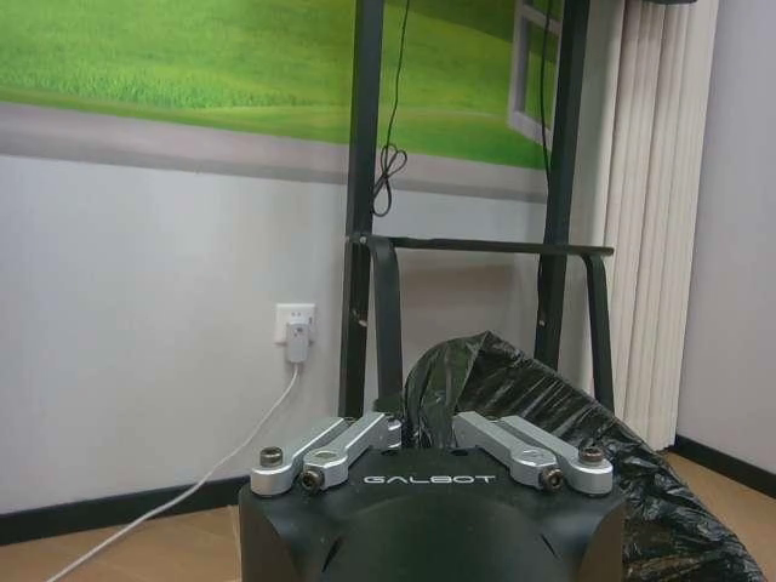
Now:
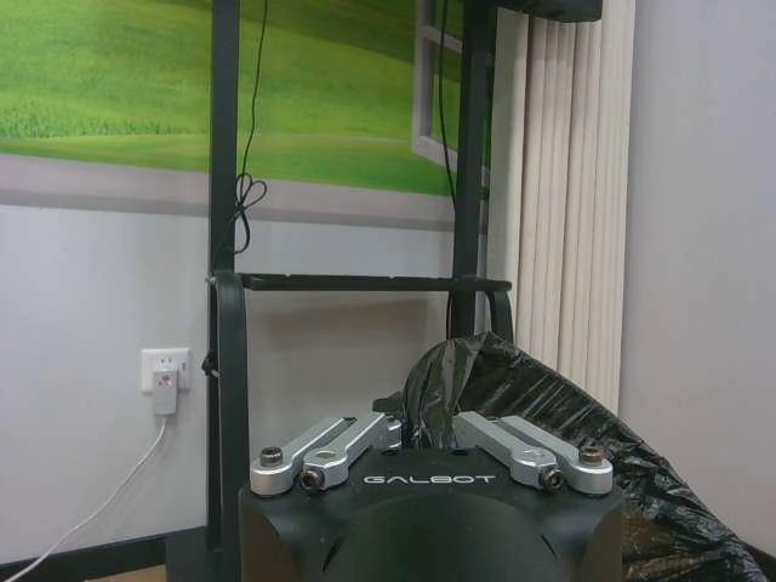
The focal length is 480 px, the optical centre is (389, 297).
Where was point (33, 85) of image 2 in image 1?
[193, 60]
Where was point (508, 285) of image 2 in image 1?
[608, 250]
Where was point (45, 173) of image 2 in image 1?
[201, 141]
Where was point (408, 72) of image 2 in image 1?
[506, 49]
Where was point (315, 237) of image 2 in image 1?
[423, 204]
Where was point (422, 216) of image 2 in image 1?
[513, 187]
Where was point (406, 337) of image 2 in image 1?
[495, 300]
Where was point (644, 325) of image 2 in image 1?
[710, 293]
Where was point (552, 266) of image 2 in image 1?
[632, 236]
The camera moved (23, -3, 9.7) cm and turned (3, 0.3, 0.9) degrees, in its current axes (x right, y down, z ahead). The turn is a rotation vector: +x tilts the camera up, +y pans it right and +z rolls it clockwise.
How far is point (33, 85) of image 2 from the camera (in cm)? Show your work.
In image 1: (193, 60)
Lens distortion: small
With the camera's turn undone = (193, 60) rotated by (-3, -0.3, -0.9) degrees = (191, 93)
Shift in x = 191 - 33 = 158 px
Pixels from centre = 191 - 389 = -198 px
Depth = (focal length · move right - pixels from centre · move ahead) / shift = (480 · 23 - (-198) · 9.7) / 158 = (11040 - (-1920.6)) / 158 = 12960.6 / 158 = 82.0 cm
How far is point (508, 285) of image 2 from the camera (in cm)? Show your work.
In image 1: (608, 250)
Lens distortion: small
With the camera's turn undone = (608, 250) rotated by (-3, -0.3, -0.9) degrees = (604, 272)
Shift in x = 604 - 508 = 96 px
Pixels from centre = 604 - 389 = 215 px
Depth = (focal length · move right - pixels from centre · move ahead) / shift = (480 · 23 - 215 · 9.7) / 96 = (11040 - 2085.5) / 96 = 8954.5 / 96 = 93.3 cm
